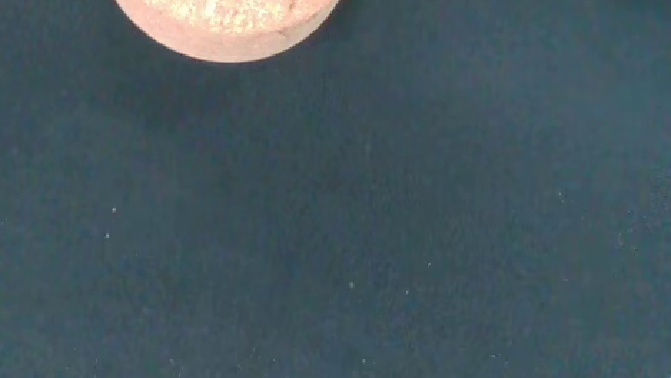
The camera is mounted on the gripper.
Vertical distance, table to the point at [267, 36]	2.4 cm
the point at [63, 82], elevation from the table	0.0 cm
